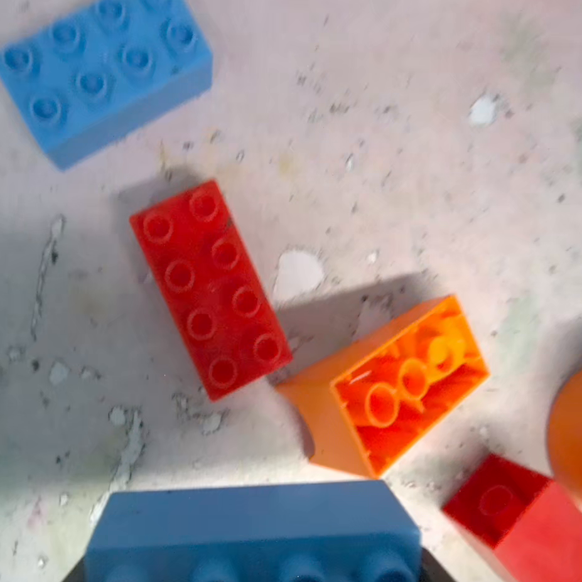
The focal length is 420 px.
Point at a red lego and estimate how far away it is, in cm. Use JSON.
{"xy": [187, 235], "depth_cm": 13.8}
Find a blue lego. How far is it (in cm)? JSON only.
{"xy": [120, 62], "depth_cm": 13.6}
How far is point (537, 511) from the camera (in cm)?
14.5
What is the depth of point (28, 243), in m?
0.149
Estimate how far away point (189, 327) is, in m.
0.134
